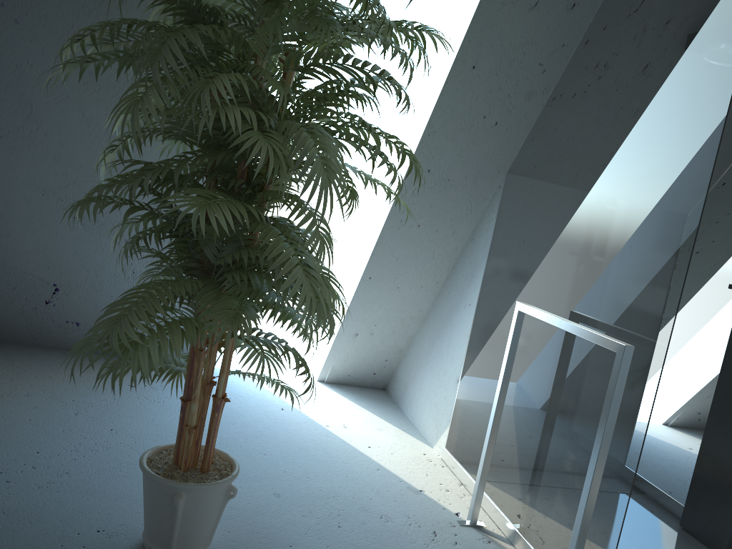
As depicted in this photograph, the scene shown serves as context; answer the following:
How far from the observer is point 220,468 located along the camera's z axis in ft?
6.10

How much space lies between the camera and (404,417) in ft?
11.5

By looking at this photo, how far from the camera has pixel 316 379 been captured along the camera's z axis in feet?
12.7

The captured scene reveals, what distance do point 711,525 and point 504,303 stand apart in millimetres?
1245

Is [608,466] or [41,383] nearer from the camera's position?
[608,466]

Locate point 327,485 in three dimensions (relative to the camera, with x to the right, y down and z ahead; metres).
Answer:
(-0.15, 0.82, 2.47)

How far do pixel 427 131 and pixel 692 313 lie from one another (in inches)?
60.4

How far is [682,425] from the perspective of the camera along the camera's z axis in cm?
293

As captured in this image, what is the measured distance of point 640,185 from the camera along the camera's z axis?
195 centimetres

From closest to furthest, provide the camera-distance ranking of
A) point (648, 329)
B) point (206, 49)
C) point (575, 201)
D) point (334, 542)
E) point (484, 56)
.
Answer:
point (206, 49) < point (648, 329) < point (334, 542) < point (575, 201) < point (484, 56)

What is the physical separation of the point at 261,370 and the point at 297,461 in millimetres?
585

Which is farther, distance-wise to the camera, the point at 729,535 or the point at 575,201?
the point at 729,535

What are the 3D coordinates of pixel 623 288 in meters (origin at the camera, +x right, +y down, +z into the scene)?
(0.79, 0.04, 1.95)

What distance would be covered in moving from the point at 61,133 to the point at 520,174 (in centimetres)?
190

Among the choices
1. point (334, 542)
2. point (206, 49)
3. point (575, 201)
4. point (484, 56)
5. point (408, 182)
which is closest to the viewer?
point (206, 49)

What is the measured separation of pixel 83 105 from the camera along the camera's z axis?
8.13 ft

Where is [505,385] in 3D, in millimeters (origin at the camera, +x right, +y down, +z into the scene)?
(511, 406, 2318)

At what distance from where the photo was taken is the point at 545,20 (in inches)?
93.5

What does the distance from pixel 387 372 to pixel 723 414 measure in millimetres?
1808

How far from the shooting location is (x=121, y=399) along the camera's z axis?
293 centimetres

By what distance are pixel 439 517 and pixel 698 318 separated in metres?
1.56

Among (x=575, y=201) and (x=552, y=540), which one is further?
(x=575, y=201)

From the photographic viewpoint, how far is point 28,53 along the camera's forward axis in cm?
232
